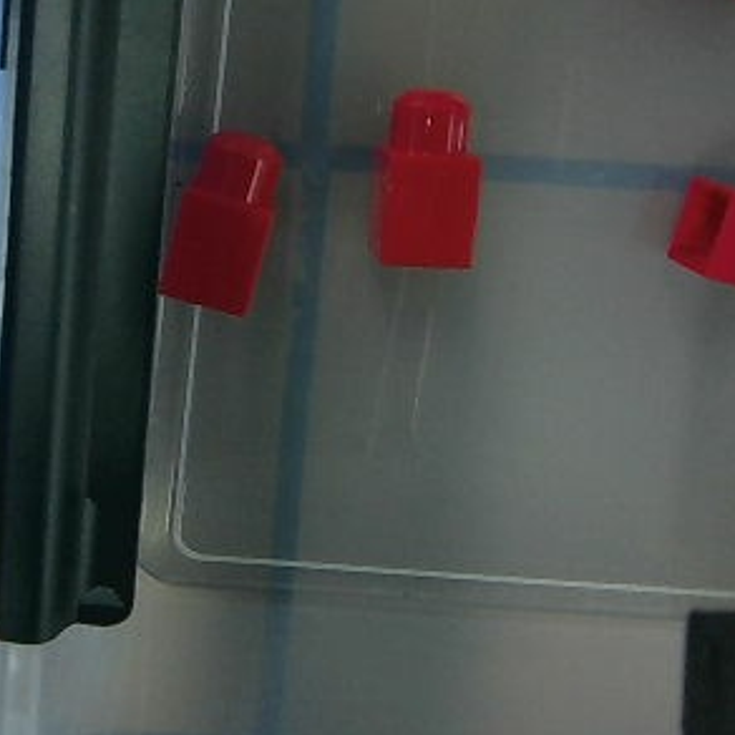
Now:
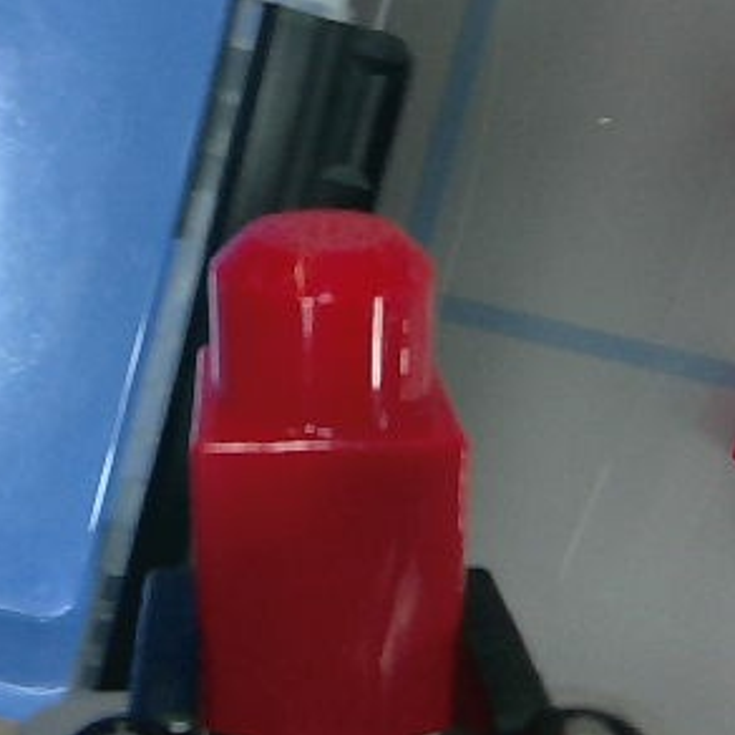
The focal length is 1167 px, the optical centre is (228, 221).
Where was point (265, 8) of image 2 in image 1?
out of view
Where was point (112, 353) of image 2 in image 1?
hidden
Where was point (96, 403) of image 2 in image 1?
hidden
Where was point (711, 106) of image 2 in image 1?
out of view
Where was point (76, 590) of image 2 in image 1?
hidden
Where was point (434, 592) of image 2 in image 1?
moved
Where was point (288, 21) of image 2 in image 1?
out of view
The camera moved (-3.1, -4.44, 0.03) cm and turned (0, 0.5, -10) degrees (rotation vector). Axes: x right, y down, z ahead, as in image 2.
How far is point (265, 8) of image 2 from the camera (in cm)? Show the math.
Same point in image 1: out of view, so can't triangulate
Depth by eye: about 22.2 cm
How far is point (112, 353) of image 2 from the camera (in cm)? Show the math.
Same point in image 1: hidden, so can't triangulate
Depth by eye: about 41.3 cm
